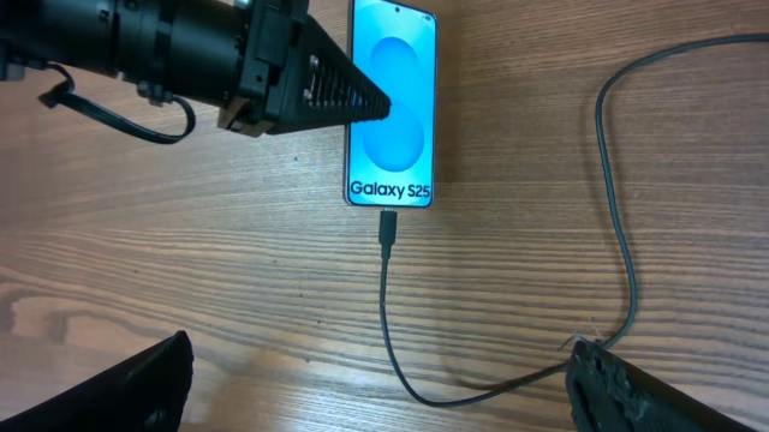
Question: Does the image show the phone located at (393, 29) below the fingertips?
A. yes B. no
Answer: B. no

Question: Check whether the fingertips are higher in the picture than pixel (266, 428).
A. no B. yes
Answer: B. yes

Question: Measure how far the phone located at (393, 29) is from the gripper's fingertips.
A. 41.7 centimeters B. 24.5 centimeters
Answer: B. 24.5 centimeters

